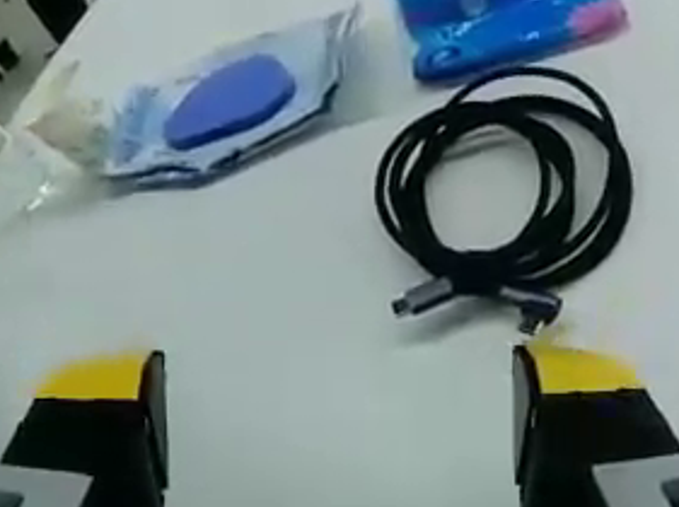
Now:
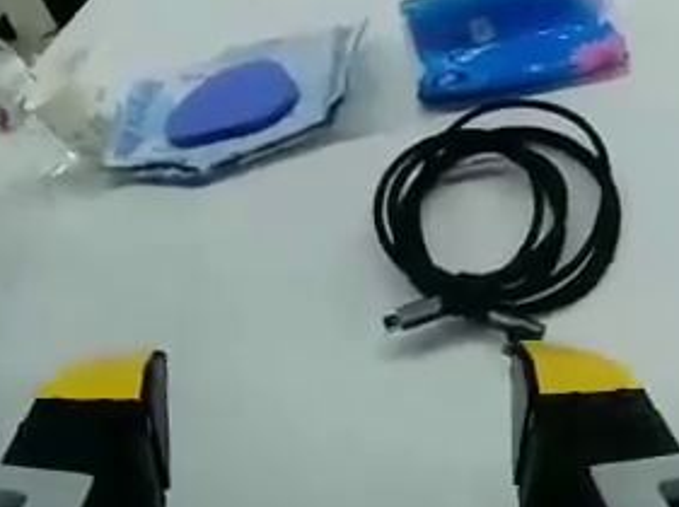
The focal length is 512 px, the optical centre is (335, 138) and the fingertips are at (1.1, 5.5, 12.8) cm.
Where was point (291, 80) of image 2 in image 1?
[286, 72]
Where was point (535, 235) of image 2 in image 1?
[543, 205]
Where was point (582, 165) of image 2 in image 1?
[587, 129]
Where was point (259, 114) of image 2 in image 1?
[257, 109]
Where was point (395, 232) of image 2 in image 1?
[398, 215]
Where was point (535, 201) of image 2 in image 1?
[541, 170]
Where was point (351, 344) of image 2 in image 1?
[357, 333]
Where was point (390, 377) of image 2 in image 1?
[398, 365]
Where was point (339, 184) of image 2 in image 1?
[340, 170]
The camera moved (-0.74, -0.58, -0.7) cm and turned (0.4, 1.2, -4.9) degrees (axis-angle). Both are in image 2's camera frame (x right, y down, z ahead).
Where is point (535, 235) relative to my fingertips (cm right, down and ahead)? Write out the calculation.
Same point in image 1: (543, 205)
Lens distortion: too large to triangulate
Depth: about 20.1 cm
Right of the camera: about 8.4 cm
Down from the camera: about 4.1 cm
Offset = (right, down, depth) - fingertips = (8.4, 4.1, 20.1) - (1.1, 5.5, 12.8) = (7.3, -1.4, 7.3) cm
Between the fingers? no
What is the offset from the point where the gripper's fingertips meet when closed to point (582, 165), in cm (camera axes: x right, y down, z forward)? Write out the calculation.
Same point in image 1: (587, 129)
Lens distortion: too large to triangulate
Depth: about 22.8 cm
Right of the camera: about 12.0 cm
Down from the camera: about 1.4 cm
Offset = (right, down, depth) - fingertips = (12.0, 1.4, 22.8) - (1.1, 5.5, 12.8) = (10.9, -4.1, 10.0) cm
Between the fingers? no
